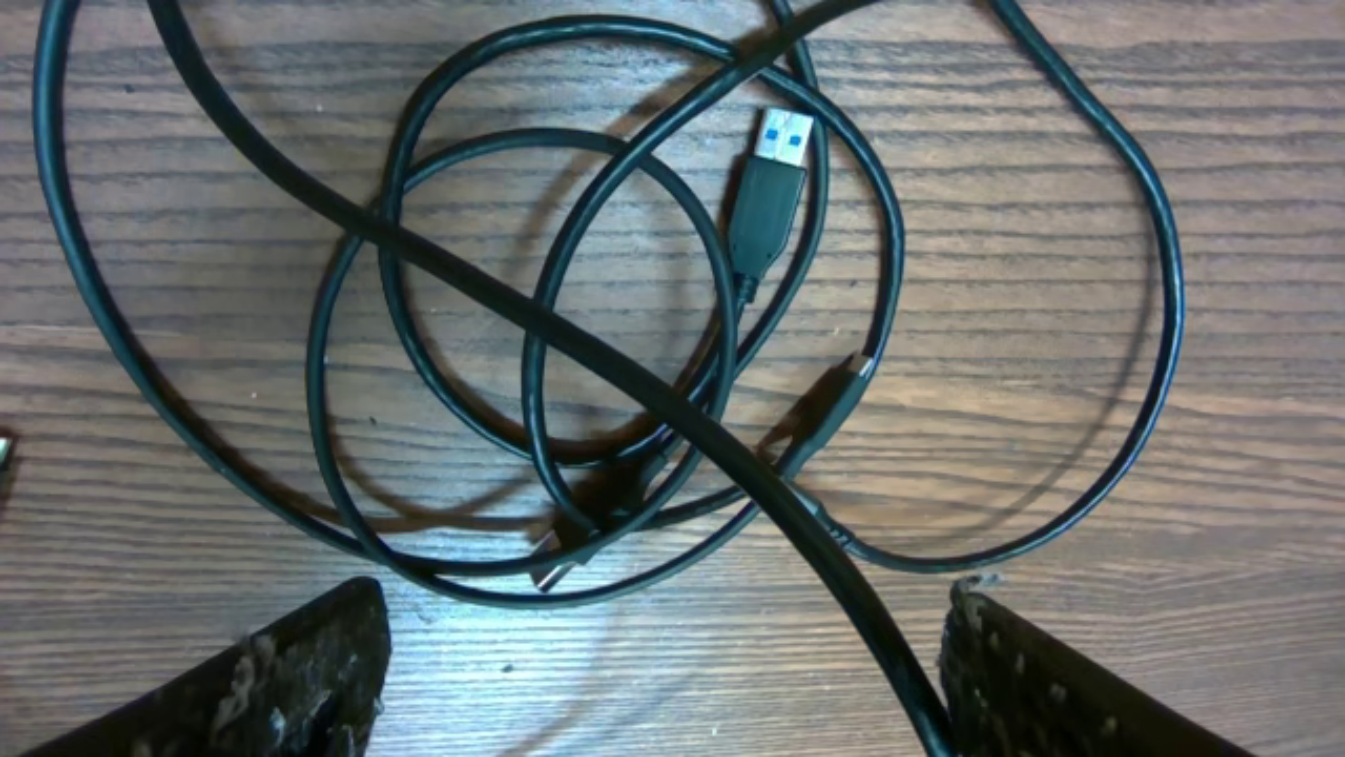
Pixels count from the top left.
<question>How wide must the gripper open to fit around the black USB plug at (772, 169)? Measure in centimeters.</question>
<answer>The physical width of the black USB plug at (772, 169) comes out to 1.5 cm.</answer>
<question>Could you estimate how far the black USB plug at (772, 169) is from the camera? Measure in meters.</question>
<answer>The distance between the lens and the black USB plug at (772, 169) is 0.168 m.</answer>
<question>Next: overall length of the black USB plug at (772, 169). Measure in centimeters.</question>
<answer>In the real world, the longest dimension of the black USB plug at (772, 169) is about 4.7 cm.</answer>
